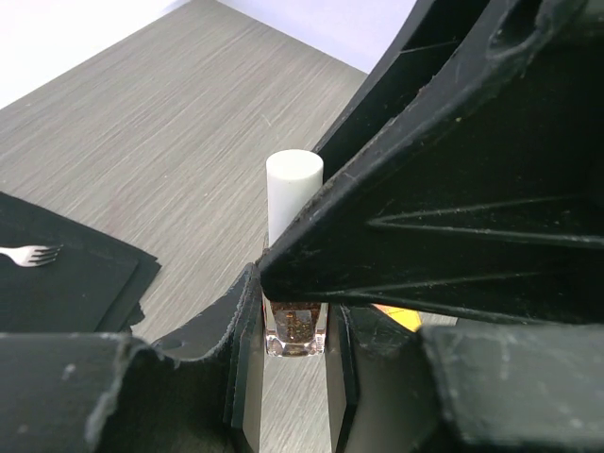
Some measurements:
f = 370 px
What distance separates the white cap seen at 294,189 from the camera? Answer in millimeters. 95 millimeters.
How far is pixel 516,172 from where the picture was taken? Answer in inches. 2.7 inches.
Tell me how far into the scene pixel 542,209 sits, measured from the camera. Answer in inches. 2.8 inches.
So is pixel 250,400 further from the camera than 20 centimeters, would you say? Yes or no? No.
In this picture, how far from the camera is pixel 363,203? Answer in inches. 3.0 inches.
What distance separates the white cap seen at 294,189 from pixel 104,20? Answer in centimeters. 73.9 centimeters.
